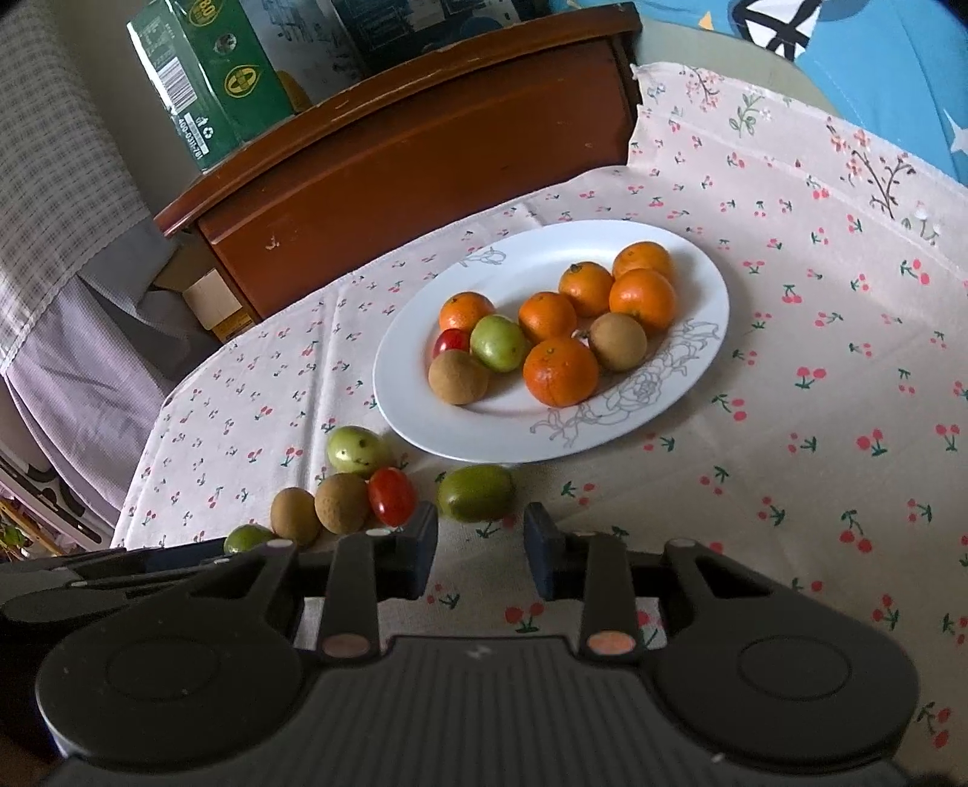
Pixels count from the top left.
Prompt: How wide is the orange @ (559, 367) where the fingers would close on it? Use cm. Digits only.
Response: 3.2

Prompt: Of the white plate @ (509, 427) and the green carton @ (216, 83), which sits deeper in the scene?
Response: green carton

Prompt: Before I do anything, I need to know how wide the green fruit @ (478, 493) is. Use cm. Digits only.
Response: 3.0

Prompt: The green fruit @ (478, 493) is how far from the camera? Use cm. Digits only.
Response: 17.4

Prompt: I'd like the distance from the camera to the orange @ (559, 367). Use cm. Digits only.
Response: 18.9

